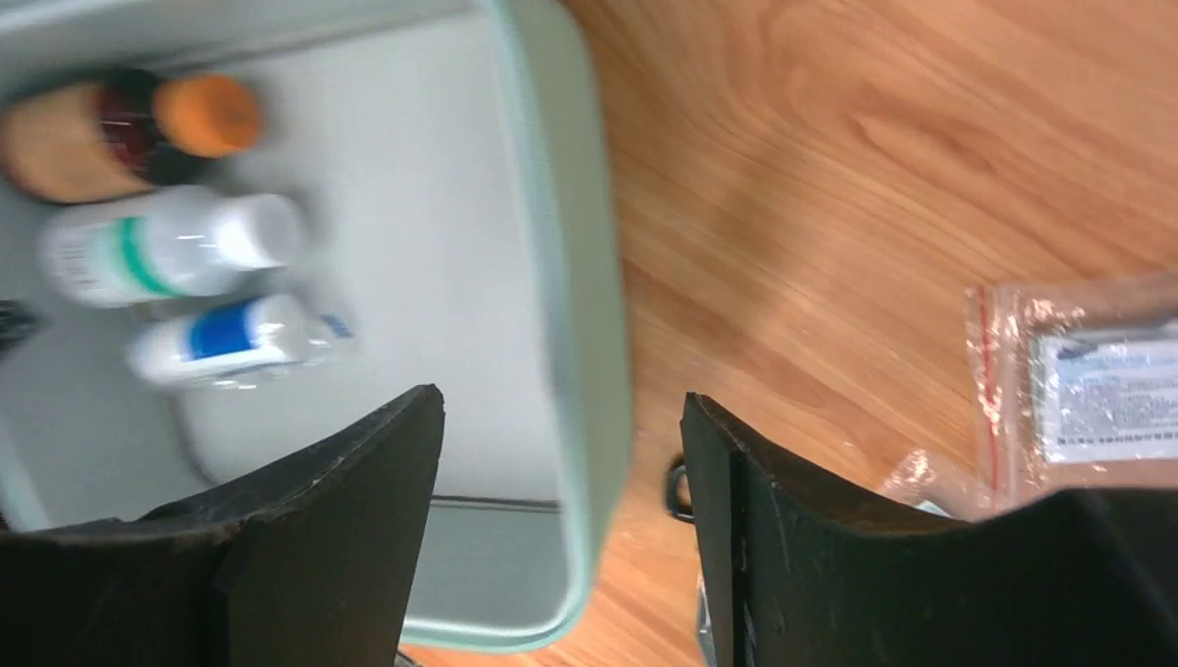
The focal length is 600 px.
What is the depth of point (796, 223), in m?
0.215
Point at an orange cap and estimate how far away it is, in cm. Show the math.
Pixel: (206, 107)
Endpoints: (199, 75), (217, 156)
Size in pixels = √((217 − 199)² + (156 − 75)²) = 83 px
Actual size ≈ 2.9 cm
Depth = focal length × actual size / size in pixels = 600 × 2.9 / 83 = 21.0 cm
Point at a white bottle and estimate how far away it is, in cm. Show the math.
Pixel: (170, 243)
Endpoints: (41, 259), (302, 228)
Size in pixels = √((302 − 41)² + (259 − 228)²) = 263 px
Actual size ≈ 10.9 cm
Depth = focal length × actual size / size in pixels = 600 × 10.9 / 263 = 24.9 cm
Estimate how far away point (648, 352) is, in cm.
24.5
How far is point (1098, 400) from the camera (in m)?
0.201
